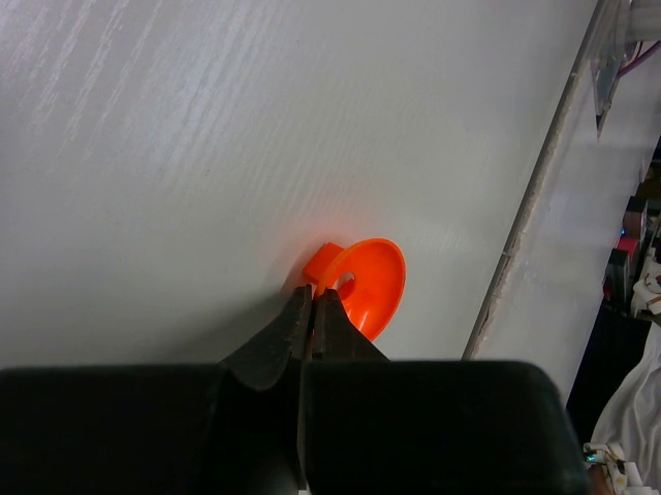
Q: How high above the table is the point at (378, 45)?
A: about 0.0 in
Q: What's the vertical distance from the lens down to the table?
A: about 4.1 in
